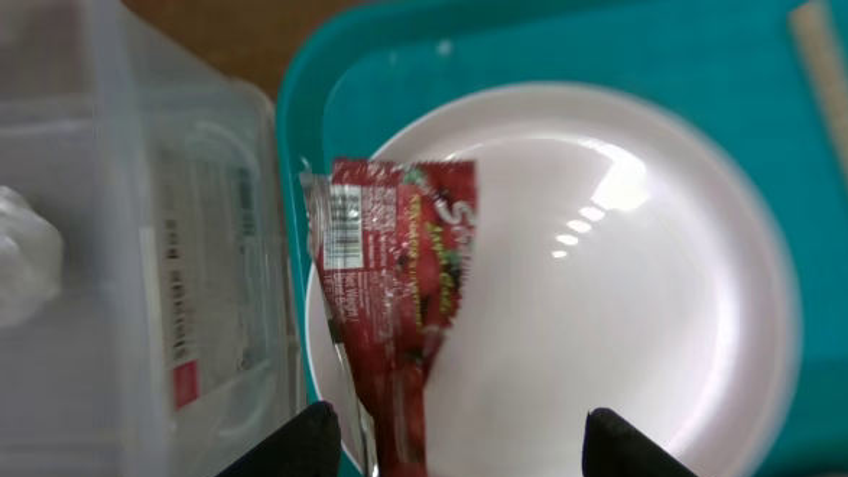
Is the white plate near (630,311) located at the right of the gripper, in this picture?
Yes
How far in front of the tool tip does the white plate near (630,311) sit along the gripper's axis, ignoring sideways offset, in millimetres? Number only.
93
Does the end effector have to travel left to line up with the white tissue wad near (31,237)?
Yes
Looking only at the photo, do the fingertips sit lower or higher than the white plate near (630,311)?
Lower
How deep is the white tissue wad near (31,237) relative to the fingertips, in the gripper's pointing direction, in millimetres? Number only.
133
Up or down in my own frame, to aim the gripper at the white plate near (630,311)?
down
